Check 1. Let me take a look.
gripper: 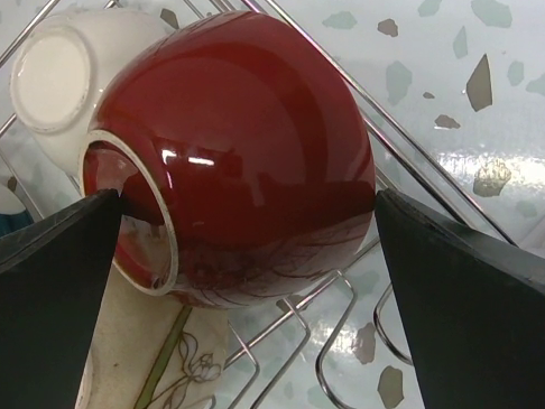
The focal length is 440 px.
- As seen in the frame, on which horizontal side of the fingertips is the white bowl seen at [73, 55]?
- left
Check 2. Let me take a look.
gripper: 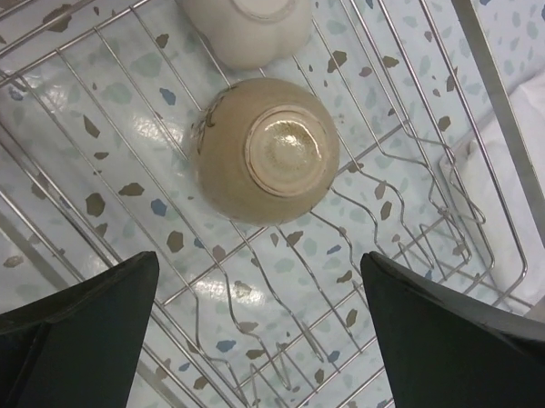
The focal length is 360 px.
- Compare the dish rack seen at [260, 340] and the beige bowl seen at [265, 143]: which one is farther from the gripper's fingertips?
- the dish rack
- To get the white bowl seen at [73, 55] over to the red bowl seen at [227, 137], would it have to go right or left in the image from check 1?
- right
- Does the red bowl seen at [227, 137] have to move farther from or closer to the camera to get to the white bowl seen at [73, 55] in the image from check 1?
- farther
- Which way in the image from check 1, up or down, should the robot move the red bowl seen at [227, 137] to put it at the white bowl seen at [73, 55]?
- up
